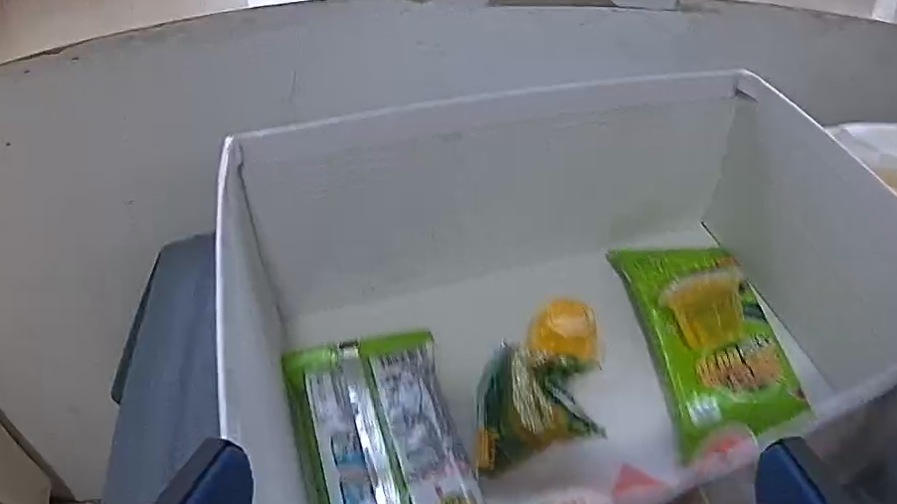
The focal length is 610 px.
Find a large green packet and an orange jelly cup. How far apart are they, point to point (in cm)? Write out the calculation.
Large green packet: pixel (720, 349), depth: about 30.3 cm
Orange jelly cup: pixel (566, 324), depth: about 29.5 cm
Offset across the image: about 8.3 cm
Depth offset = 30.3 - 29.5 = 0.8 cm
Total distance = sqrt(offset across the image^2 + depth offset^2) = sqrt(8.3^2 + 0.8^2) = 8.3 cm
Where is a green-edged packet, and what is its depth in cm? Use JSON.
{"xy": [387, 453], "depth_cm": 25.2}
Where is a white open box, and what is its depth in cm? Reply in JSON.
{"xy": [481, 175], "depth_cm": 30.9}
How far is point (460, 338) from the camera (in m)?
0.323
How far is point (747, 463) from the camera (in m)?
0.149
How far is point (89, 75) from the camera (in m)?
0.341
